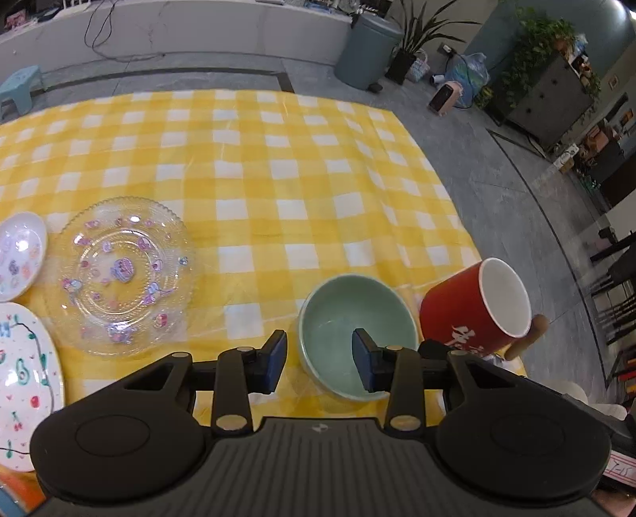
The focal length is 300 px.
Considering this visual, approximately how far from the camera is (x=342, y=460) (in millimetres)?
49

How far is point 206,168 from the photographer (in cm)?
30.5

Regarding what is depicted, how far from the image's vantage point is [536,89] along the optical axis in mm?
1686

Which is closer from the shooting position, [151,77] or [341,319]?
[341,319]

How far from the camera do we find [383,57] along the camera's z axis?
1251 millimetres

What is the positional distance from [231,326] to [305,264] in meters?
0.095

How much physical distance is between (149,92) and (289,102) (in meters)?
0.222

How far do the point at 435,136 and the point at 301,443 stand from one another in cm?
170.4

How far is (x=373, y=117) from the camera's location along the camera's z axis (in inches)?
18.72

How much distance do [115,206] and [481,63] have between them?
2440 millimetres

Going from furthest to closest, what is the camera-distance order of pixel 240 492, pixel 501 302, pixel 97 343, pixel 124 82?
pixel 124 82 > pixel 501 302 > pixel 97 343 > pixel 240 492

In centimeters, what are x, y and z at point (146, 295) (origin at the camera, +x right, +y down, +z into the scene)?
(-14.8, 2.5, 22.2)

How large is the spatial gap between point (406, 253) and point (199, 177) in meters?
0.250

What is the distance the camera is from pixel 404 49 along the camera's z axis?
4.826 ft

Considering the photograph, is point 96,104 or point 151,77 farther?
point 151,77

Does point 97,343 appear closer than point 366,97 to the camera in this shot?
Yes

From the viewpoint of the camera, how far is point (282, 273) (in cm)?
27.9

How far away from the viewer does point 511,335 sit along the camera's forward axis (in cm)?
21.9

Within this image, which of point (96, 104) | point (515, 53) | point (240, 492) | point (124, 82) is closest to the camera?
point (240, 492)

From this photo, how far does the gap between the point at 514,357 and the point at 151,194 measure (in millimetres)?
446

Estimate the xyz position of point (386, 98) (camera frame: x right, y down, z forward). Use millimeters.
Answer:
(378, -949, 1458)

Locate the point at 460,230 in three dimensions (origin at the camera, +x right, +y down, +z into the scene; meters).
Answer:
(0.208, -0.054, 0.404)

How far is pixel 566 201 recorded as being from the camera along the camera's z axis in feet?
6.861
